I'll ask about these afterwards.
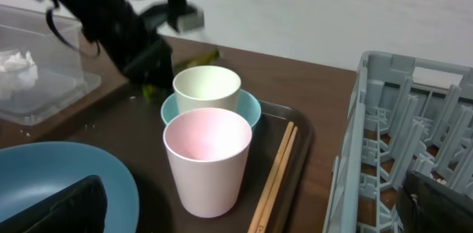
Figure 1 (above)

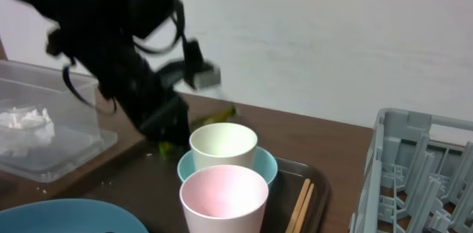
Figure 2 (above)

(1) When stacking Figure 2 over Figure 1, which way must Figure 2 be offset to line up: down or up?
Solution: Up
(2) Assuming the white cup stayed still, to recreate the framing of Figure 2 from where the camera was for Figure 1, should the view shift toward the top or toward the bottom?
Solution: Toward the top
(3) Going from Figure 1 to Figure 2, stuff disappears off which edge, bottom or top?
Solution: Bottom
